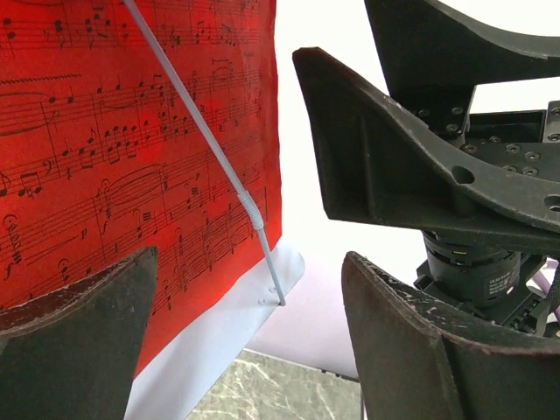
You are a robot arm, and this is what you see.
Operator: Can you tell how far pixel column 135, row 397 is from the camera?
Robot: 15.9cm
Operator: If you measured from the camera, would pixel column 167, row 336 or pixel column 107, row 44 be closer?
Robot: Pixel column 107, row 44
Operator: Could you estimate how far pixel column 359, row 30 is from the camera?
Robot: 57.7cm
